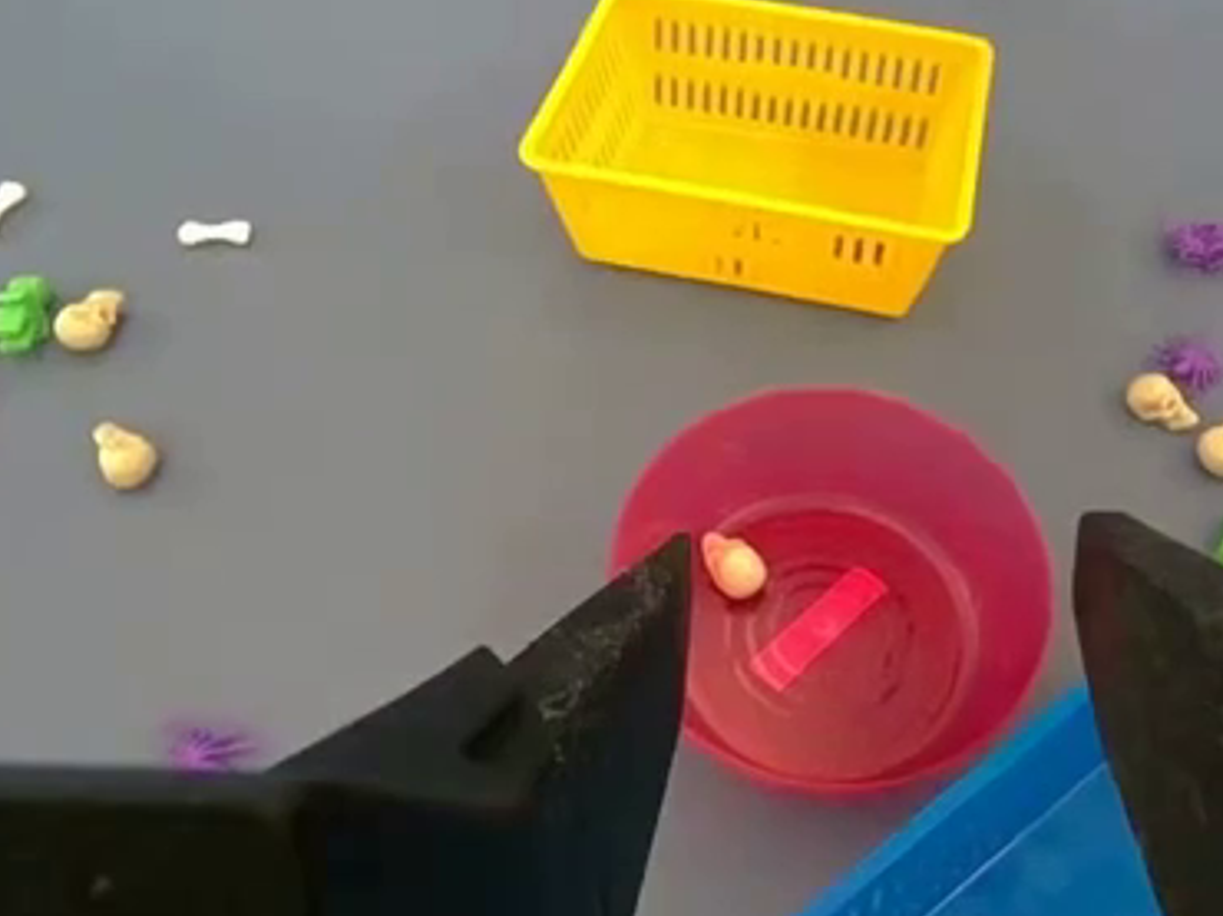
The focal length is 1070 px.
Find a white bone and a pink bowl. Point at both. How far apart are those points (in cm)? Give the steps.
White bone: pixel (11, 193), depth: about 41.4 cm
Pink bowl: pixel (821, 471), depth: about 33.9 cm
Difference in the image plane: about 32.8 cm
Depth difference = 41.4 - 33.9 = 7.5 cm
Distance = sqrt(difference in the image plane^2 + depth difference^2) = sqrt(32.8^2 + 7.5^2) = 33.6 cm
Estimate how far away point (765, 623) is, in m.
0.321
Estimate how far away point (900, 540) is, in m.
0.338
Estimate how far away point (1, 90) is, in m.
0.453
